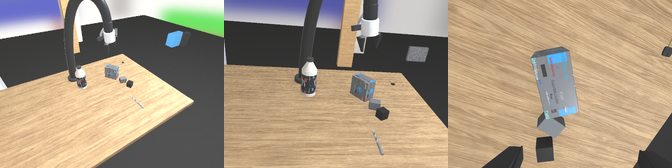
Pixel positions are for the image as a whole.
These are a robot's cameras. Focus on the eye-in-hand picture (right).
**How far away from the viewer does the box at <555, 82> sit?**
The camera is 20.4 centimetres from the box at <555, 82>.

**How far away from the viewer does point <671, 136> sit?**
The camera is 148.9 centimetres from point <671, 136>.

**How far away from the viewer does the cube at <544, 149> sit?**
The camera is 30.7 centimetres from the cube at <544, 149>.

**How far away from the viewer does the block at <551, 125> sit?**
The camera is 29.2 centimetres from the block at <551, 125>.

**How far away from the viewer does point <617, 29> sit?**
The camera is 28.2 centimetres from point <617, 29>.

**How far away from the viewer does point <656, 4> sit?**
The camera is 27.5 centimetres from point <656, 4>.

